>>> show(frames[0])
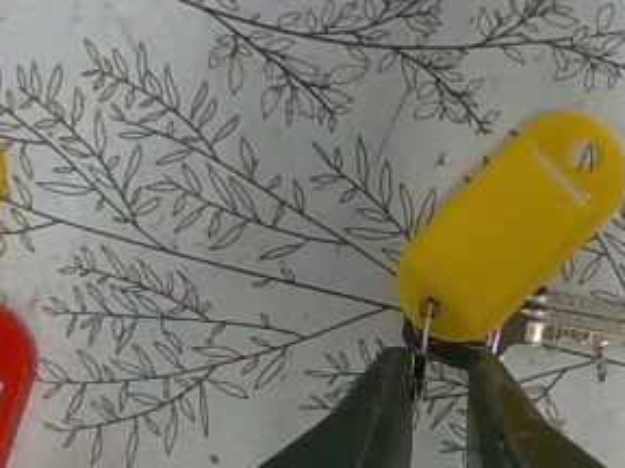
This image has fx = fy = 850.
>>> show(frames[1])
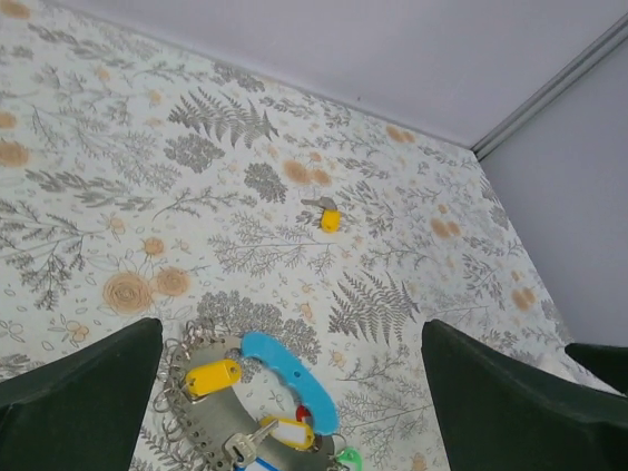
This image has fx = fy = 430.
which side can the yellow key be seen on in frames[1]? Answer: Left.
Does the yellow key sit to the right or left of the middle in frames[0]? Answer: Right.
